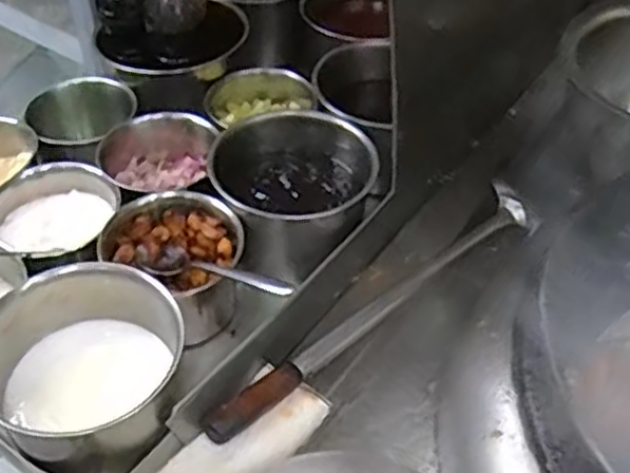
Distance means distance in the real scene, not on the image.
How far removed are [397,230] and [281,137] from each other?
0.157 m

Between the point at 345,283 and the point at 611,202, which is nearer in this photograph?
the point at 611,202

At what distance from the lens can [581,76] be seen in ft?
3.063

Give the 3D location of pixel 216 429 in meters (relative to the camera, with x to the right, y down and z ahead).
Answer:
(-0.076, 0.150, 0.603)

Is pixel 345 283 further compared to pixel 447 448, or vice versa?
pixel 345 283

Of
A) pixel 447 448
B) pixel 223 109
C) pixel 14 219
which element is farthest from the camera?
pixel 223 109

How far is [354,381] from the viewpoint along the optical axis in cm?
72.1

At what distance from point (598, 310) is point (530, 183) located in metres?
0.273

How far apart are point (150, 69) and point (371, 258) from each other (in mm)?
319

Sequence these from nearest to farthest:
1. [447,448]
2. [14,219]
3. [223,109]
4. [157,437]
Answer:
1. [157,437]
2. [447,448]
3. [14,219]
4. [223,109]

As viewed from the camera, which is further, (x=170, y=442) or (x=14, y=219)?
(x=14, y=219)

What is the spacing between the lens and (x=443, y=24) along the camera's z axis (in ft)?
2.887

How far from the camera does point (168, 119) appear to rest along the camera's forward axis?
2.560ft

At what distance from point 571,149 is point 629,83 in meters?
0.109

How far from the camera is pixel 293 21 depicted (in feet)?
3.293

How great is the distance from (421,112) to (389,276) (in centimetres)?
21.8

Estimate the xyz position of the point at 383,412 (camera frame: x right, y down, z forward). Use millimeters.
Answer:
(62, 159, 708)

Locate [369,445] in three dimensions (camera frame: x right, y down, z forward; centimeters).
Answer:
(4.8, 18.3, 68.7)

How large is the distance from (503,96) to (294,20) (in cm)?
28.5

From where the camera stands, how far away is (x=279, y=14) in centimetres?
100.0

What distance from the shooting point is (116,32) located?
84.9cm

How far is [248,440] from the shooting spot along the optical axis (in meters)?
0.615

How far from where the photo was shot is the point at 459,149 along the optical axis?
2.914ft
